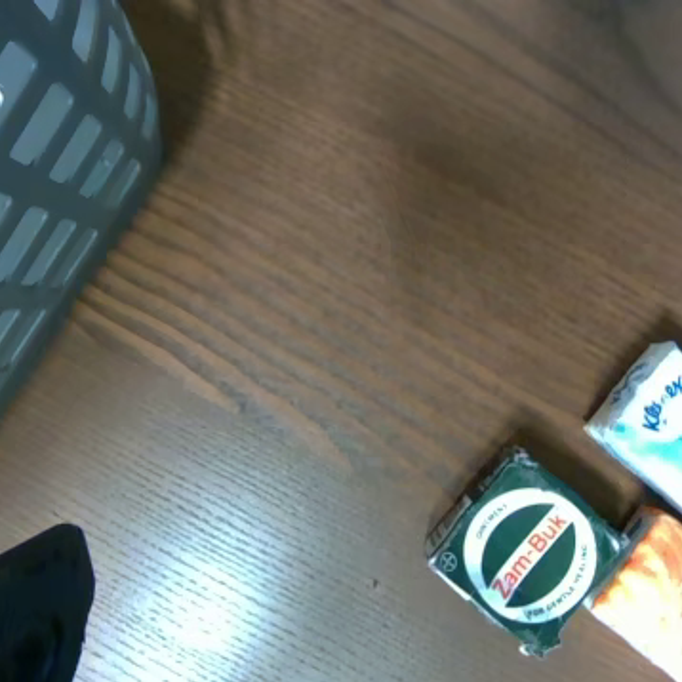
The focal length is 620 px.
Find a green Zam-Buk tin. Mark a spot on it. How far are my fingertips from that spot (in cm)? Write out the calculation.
Where the fingertips would meet: pixel (379, 563), depth ≈ 9.5 cm
Green Zam-Buk tin: pixel (522, 545), depth ≈ 26.1 cm
Forward = object depth - fingertip depth = 26.1 - 9.5 = 16.6 cm
Right of the fingertips ≈ 5.9 cm
Down from the fingertips ≈ 5.1 cm
Distance = √(forward² + right² + down²) = √(16.6² + 5.9² + 5.1²) = 18.3 cm
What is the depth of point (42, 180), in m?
0.189
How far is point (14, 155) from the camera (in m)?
0.168
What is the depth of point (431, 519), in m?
0.285
